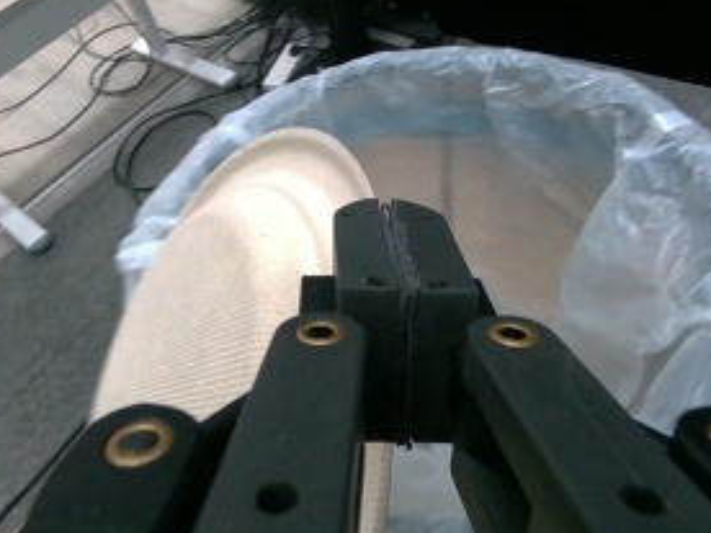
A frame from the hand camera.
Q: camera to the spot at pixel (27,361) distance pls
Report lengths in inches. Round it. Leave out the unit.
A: 53
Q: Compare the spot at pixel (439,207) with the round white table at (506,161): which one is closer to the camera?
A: not in view
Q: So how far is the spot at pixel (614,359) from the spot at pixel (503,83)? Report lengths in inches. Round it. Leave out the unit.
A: 6
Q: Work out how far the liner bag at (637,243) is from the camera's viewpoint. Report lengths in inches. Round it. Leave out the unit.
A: 9
